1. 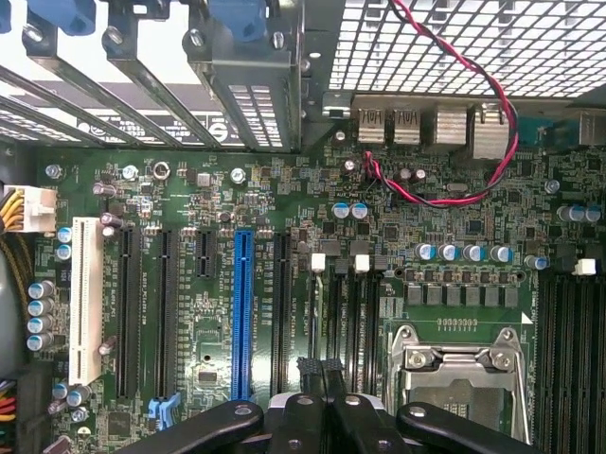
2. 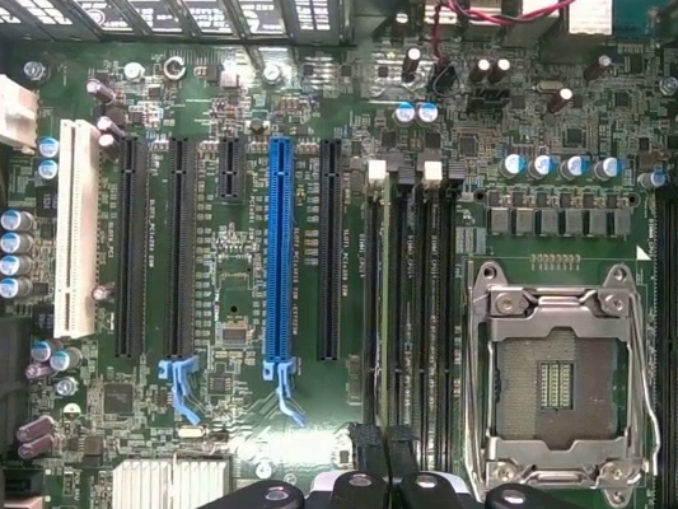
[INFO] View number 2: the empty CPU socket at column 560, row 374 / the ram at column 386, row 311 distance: 7.9 cm
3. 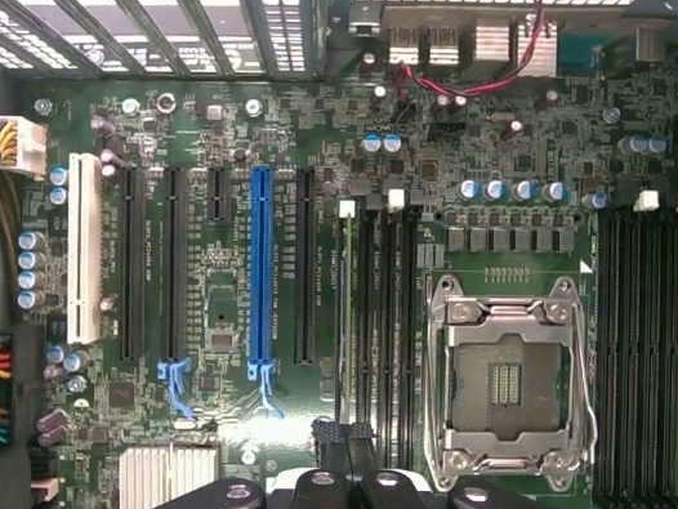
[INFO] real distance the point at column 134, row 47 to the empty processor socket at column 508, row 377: 22.5 cm
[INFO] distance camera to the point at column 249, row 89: 24.3 cm
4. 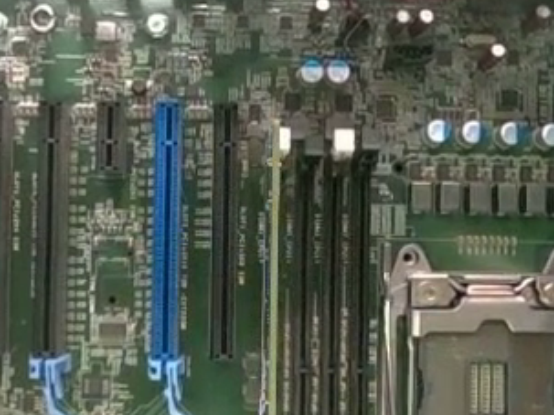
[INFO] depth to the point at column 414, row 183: 26.8 cm
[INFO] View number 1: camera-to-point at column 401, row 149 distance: 20.5 cm
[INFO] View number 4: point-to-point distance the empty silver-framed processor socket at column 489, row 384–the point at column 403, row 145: 9.3 cm
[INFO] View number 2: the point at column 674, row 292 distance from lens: 20.9 cm
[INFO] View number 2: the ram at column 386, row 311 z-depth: 21.0 cm
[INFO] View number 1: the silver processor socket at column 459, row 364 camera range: 19.9 cm
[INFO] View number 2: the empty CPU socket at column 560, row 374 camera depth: 20.9 cm
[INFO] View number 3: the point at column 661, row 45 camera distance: 22.7 cm
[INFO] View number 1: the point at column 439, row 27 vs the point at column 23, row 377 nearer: the point at column 439, row 27
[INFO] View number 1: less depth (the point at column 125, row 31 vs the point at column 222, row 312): the point at column 125, row 31
